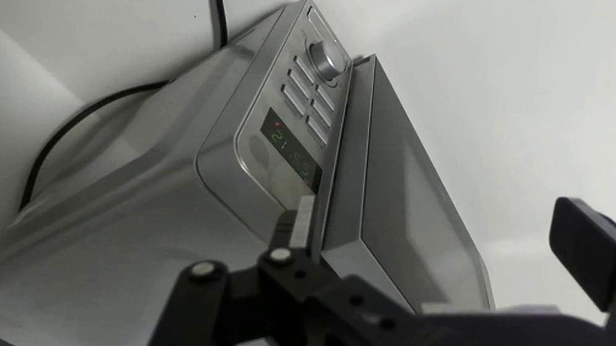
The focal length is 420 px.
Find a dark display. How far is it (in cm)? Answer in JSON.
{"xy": [291, 149], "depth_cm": 25.0}
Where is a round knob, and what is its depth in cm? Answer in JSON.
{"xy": [327, 59], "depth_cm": 32.9}
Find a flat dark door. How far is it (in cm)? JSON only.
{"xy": [412, 185], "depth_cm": 37.5}
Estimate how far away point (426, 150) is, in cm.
49.0
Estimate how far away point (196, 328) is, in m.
0.09
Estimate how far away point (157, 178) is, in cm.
22.0
